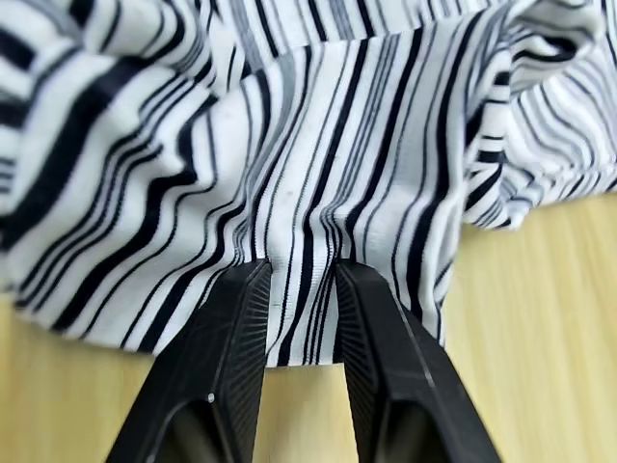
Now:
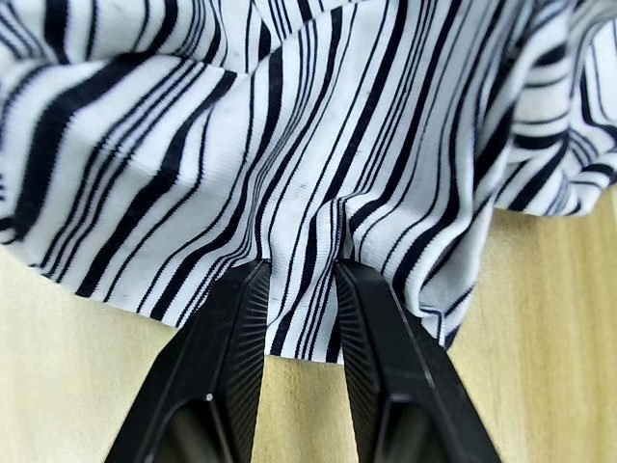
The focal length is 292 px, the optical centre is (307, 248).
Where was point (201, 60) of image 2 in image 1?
moved
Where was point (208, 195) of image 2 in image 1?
moved
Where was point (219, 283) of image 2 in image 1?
on the gripper
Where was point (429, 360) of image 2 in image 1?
on the gripper
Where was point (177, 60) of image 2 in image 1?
moved
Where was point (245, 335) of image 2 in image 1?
on the gripper
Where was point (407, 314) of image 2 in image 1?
on the gripper
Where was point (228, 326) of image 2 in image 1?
on the gripper
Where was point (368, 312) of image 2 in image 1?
on the gripper
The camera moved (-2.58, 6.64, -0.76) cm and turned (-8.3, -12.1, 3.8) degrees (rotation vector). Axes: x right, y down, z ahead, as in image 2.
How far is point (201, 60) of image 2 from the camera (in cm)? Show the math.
Same point in image 1: it moved, so can't triangulate
Depth ≈ 8.5 cm
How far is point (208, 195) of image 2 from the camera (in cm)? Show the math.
Same point in image 1: it moved, so can't triangulate
Depth ≈ 8.7 cm
